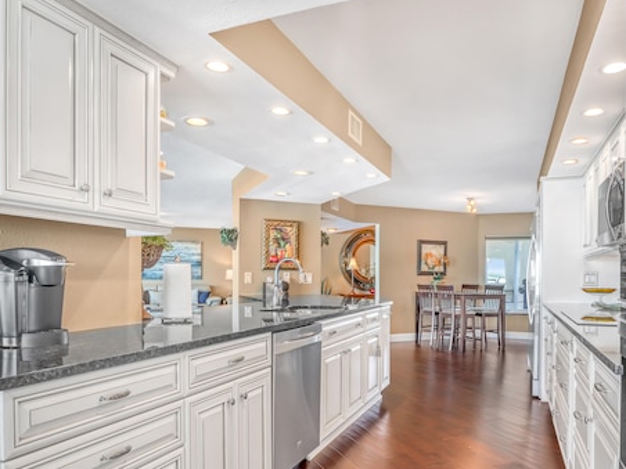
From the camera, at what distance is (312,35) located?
2.54 m

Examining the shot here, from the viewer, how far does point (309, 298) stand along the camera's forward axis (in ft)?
14.7

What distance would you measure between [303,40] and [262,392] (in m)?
1.88

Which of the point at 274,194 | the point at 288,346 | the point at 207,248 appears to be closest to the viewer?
the point at 288,346

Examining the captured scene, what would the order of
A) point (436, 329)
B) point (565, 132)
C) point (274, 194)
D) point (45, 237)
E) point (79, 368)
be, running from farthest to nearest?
point (436, 329) → point (274, 194) → point (565, 132) → point (45, 237) → point (79, 368)

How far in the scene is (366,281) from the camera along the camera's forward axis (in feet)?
28.7

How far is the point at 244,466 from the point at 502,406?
267 centimetres

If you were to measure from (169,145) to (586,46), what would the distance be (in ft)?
12.4

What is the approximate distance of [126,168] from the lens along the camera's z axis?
6.57 ft

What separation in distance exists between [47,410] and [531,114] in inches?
143

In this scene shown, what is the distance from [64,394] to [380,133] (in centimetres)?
343

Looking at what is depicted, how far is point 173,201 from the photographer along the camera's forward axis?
27.0 ft

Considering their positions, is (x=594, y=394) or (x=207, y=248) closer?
(x=594, y=394)

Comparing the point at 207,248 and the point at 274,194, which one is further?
the point at 207,248

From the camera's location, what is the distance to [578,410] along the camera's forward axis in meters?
2.01

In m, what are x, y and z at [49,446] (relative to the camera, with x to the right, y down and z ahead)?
(-0.70, 0.57, 1.25)

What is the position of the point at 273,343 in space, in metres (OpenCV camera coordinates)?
(-0.20, 0.56, 2.37)

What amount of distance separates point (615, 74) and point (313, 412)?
93.3 inches

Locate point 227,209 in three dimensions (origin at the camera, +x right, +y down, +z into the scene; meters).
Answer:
(-1.62, -0.47, 9.07)

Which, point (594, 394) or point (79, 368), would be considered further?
point (594, 394)

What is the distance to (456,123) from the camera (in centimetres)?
386

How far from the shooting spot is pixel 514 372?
520 cm

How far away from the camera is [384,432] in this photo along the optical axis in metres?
3.27
